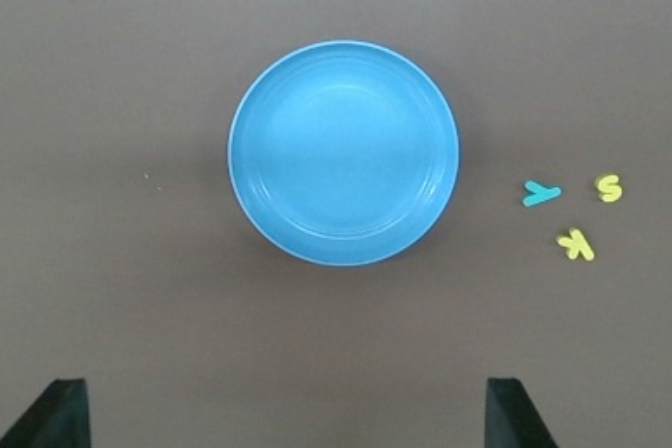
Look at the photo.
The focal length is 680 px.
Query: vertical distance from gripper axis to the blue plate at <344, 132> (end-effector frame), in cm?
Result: Up 3.0 cm
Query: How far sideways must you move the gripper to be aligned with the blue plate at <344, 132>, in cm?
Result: Right 2.1 cm
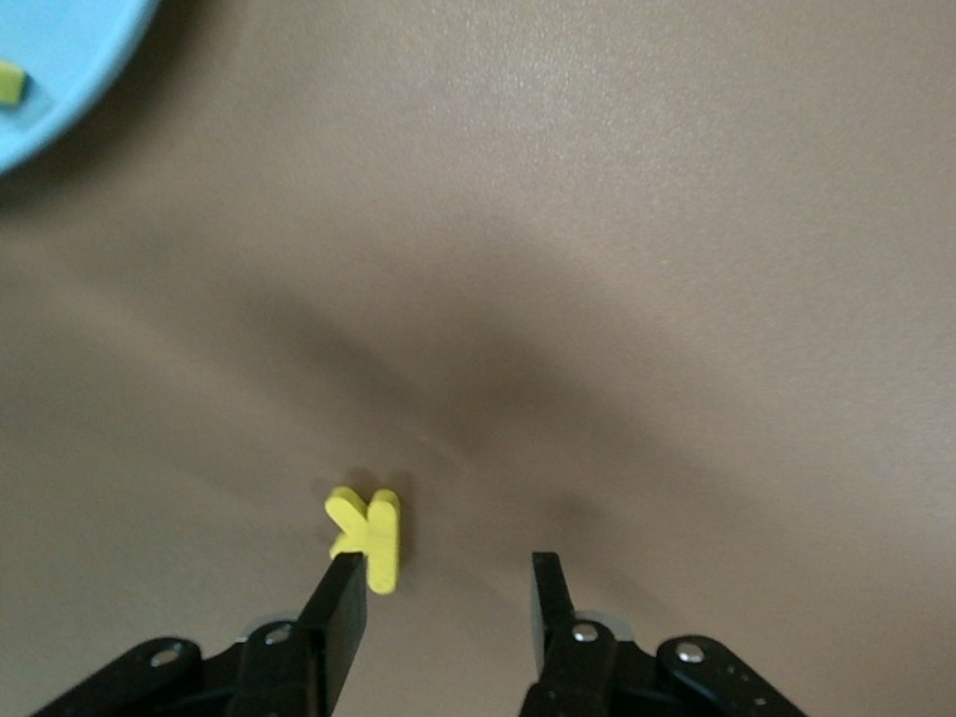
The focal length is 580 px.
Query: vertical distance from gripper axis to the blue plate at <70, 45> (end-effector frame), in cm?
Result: Up 14.4 cm
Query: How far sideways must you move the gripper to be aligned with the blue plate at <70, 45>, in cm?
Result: Left 9.3 cm
